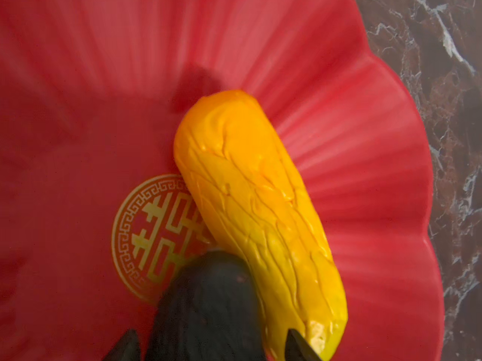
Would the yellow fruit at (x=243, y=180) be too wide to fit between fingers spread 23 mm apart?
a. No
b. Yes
b. Yes

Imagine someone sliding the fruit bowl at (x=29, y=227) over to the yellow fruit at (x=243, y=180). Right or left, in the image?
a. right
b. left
a. right

